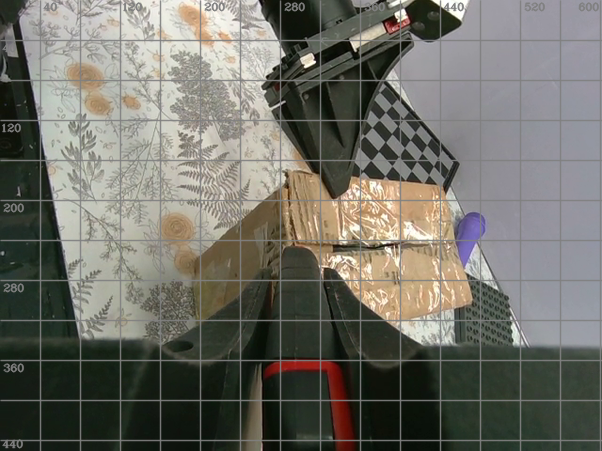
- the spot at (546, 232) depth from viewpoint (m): 0.680
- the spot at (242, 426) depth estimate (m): 0.075
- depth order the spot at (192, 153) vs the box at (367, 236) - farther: spot at (192, 153)
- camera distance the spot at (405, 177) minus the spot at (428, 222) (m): 0.359
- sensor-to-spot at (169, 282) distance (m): 0.396
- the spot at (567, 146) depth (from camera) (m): 0.637
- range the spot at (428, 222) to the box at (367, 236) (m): 0.074
